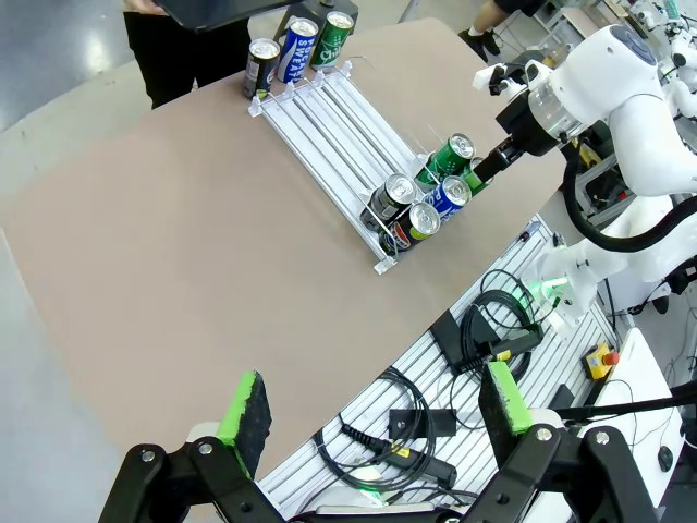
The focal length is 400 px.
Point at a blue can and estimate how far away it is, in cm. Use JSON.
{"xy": [451, 195], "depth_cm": 57.7}
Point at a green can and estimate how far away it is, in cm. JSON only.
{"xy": [453, 157], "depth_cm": 61.8}
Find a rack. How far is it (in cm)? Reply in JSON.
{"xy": [346, 146], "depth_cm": 70.6}
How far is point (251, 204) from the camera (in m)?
0.618
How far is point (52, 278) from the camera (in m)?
0.477
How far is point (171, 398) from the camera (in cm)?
49.3
